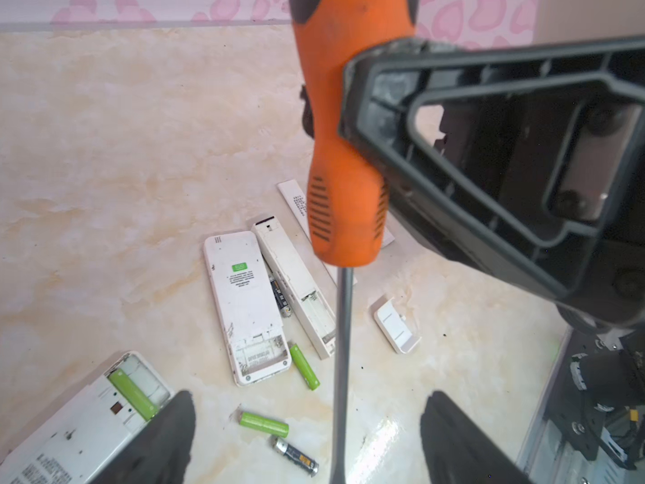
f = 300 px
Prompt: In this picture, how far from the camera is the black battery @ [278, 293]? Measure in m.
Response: 0.316 meters

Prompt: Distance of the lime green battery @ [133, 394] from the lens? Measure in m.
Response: 0.224 meters

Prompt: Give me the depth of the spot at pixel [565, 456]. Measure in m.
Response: 0.391 meters

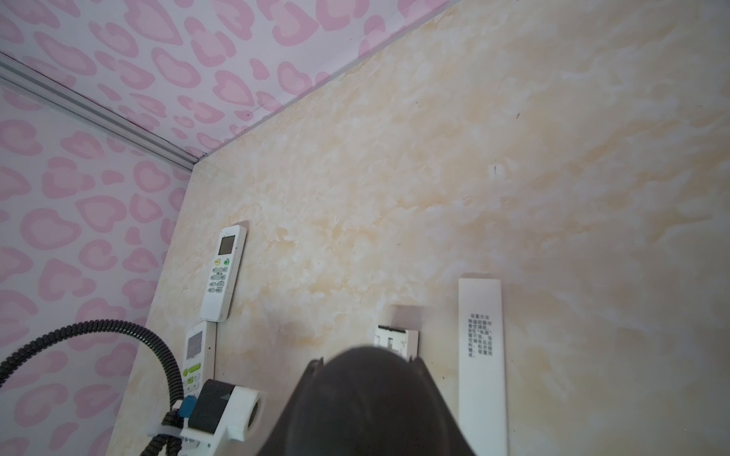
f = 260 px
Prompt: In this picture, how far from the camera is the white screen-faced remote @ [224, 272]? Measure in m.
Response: 0.368 meters

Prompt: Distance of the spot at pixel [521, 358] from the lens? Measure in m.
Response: 0.166 meters

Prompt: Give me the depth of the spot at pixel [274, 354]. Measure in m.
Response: 0.287 meters

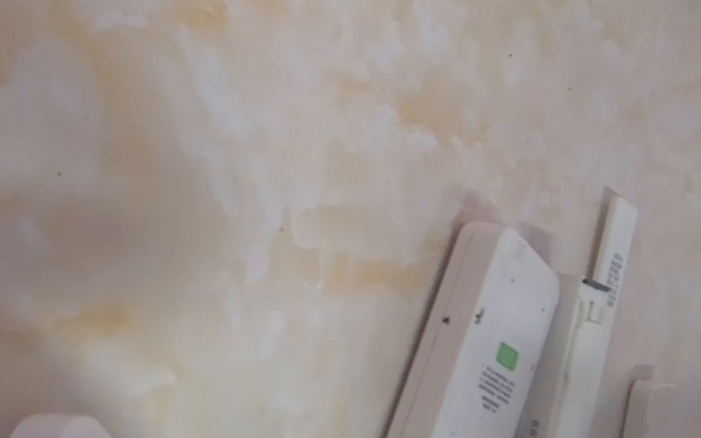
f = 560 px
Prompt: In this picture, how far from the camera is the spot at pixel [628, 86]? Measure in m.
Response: 0.327 meters

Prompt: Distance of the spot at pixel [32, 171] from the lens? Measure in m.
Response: 0.100 meters

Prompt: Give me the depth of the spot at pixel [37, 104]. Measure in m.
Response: 0.100 meters

